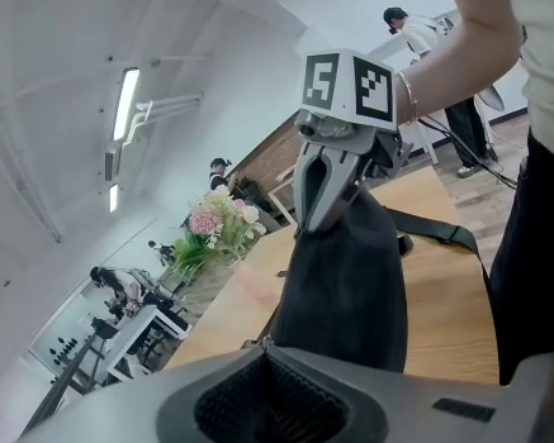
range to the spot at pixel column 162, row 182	4.52 metres
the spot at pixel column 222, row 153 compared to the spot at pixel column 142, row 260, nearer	the spot at pixel column 222, row 153
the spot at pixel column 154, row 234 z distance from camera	4.76 metres
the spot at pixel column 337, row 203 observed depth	0.20 metres
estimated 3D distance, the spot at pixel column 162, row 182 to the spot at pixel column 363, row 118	5.40 metres
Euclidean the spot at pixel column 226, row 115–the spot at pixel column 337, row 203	3.60 metres
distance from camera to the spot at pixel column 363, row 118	0.15 metres
